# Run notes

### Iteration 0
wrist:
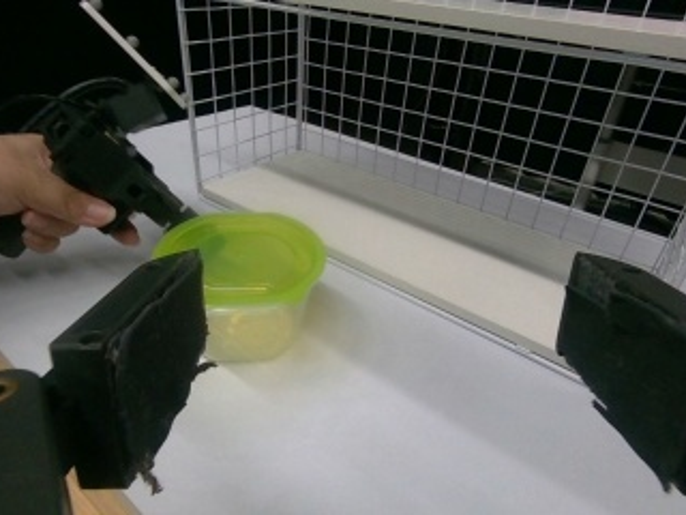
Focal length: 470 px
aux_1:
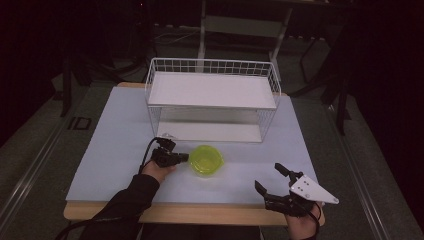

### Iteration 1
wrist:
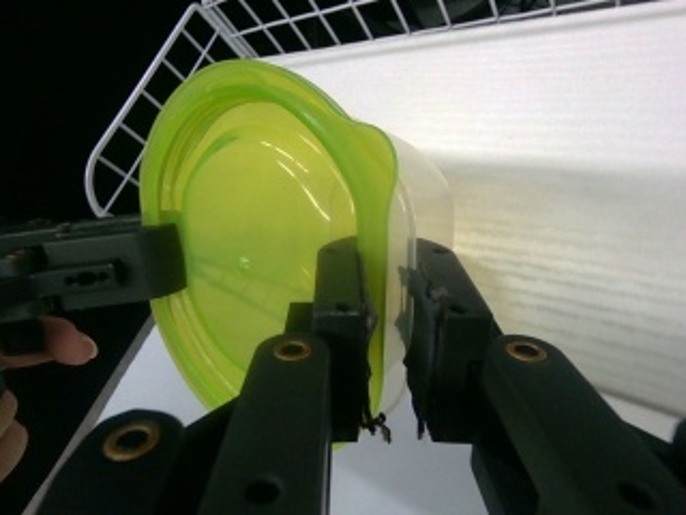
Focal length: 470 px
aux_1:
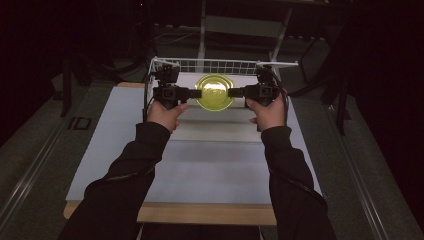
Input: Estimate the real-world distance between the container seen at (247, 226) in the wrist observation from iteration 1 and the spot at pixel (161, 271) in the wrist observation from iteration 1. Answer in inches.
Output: 1.7 inches
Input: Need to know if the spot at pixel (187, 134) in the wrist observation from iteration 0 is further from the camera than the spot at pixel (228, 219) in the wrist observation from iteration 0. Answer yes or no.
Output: yes
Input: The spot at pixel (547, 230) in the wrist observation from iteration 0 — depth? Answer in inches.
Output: 17.7 inches
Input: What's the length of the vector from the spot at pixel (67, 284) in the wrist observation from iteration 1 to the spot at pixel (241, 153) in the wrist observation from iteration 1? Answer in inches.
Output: 3.1 inches
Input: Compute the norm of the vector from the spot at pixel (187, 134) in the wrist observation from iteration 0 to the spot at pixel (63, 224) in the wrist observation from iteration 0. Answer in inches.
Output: 13.9 inches
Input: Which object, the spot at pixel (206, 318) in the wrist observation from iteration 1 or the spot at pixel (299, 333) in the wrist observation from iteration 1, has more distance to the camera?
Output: the spot at pixel (206, 318) in the wrist observation from iteration 1
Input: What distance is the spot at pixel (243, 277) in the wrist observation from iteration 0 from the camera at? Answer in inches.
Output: 13.3 inches
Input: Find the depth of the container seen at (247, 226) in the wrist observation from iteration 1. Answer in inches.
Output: 6.1 inches
